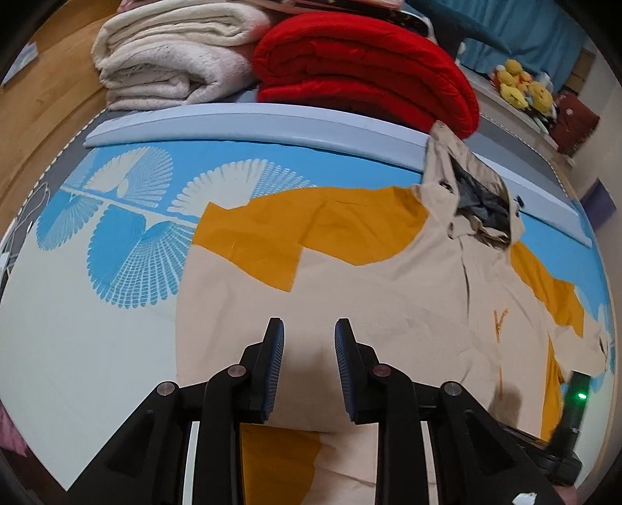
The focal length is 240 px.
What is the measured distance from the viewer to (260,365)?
0.085 meters

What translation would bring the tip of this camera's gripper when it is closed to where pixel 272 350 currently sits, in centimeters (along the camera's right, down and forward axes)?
(-1.5, 0.1, -3.6)

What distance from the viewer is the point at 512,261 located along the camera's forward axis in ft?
1.100

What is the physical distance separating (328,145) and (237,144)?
0.575ft

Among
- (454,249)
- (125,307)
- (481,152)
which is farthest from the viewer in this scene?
(481,152)

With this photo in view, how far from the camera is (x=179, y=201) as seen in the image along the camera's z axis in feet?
1.102

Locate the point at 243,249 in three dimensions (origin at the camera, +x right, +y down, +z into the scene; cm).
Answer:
(-7.7, -1.7, 27.3)

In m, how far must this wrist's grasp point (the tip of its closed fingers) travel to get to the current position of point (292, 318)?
0.117

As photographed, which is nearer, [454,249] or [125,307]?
[125,307]

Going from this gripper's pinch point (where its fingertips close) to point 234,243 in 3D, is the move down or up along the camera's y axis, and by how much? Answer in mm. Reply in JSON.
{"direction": "up", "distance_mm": 59}

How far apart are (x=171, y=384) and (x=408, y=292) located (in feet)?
0.882

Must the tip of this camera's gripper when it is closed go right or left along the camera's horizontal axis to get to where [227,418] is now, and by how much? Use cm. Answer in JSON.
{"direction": "left", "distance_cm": 2.4}

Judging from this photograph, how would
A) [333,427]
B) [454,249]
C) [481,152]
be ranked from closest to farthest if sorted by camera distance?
[333,427], [454,249], [481,152]

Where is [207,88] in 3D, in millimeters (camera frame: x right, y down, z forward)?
(-234, -400, 401)

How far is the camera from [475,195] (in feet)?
1.128

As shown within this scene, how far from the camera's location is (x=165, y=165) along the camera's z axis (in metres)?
0.374

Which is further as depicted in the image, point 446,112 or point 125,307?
point 446,112

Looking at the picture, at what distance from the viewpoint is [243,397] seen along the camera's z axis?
6.9 centimetres

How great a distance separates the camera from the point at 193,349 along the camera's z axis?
214mm

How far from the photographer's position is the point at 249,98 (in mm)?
480

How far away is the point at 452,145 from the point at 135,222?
623 millimetres

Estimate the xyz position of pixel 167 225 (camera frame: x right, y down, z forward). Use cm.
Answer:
(-21.5, -5.9, 31.3)

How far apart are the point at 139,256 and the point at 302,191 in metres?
0.262

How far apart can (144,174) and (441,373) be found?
1.918 feet

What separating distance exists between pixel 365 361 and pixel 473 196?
0.402m

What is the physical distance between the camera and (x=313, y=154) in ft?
1.354

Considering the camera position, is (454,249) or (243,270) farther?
(454,249)
